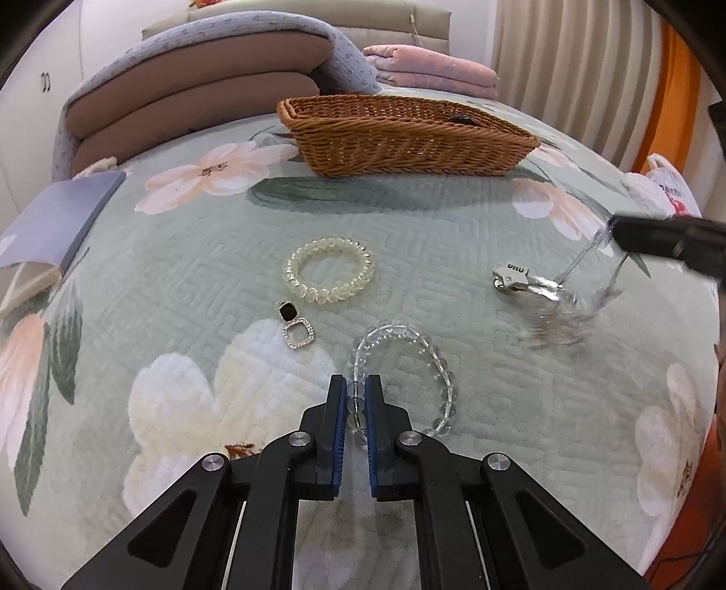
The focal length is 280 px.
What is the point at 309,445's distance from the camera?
2.92 inches

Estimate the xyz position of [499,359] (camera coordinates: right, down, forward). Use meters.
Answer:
(0.072, 0.033, 0.133)

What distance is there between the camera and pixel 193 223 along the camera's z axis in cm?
20.5

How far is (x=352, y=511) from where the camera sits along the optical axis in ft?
0.279

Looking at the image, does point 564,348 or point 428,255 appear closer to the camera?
point 564,348

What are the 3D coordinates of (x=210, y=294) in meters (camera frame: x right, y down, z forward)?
(-0.092, -0.001, 0.154)

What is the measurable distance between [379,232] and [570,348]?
5.94 inches

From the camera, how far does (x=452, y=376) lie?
127 mm

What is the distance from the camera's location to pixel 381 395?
4.11 inches

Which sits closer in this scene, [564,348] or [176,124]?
[564,348]

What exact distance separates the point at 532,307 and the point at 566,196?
265 mm

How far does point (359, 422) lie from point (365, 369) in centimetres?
2.6

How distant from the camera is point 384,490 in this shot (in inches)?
2.55

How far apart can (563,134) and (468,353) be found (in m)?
1.308

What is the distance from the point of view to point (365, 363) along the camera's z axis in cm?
13.1

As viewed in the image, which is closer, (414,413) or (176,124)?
(414,413)

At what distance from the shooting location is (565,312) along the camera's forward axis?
0.155m

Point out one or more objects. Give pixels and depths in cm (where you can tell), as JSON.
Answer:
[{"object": "pink folded blanket", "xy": [432, 71]}, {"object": "pearl-coloured bracelet", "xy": [329, 269]}, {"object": "wicker basket", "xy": [405, 135], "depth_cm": 22.0}, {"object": "blue book", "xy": [49, 227]}, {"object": "clear bead bracelet", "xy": [423, 350]}, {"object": "silver hair clip", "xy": [512, 276], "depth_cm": 16.0}]
